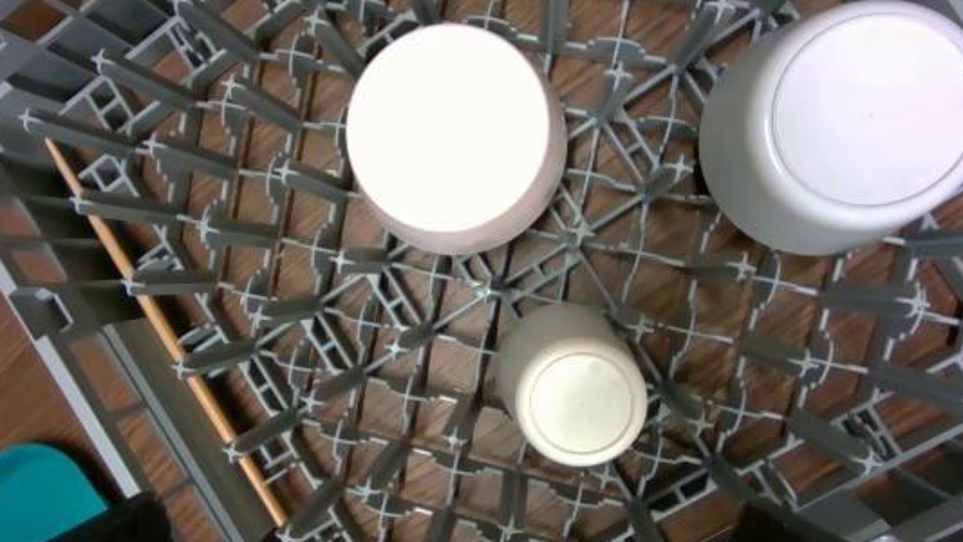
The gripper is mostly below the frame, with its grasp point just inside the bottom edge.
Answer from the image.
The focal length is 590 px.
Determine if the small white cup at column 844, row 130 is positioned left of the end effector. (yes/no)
No.
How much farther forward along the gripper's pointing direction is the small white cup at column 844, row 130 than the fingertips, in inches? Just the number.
7.3
